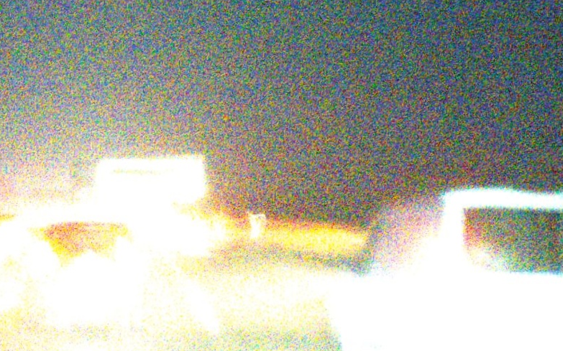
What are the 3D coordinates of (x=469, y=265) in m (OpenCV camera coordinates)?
(1.29, 0.60, 8.16)

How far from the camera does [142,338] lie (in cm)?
1406

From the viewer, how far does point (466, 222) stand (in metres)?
8.47

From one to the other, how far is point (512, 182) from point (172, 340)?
7.35 meters

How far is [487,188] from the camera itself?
8.27 meters

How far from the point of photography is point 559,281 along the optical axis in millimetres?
7909

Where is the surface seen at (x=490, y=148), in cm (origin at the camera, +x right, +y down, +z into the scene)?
(141, -17, 813)

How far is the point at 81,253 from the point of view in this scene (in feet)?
45.8

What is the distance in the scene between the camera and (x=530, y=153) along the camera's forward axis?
26.5ft

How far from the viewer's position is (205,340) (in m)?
14.5

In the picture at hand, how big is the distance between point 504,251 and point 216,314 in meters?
12.0

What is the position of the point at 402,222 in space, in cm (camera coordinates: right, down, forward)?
(107, 41, 1060)

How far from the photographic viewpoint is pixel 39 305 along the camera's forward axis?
45.3 feet

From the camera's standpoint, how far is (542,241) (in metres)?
7.96
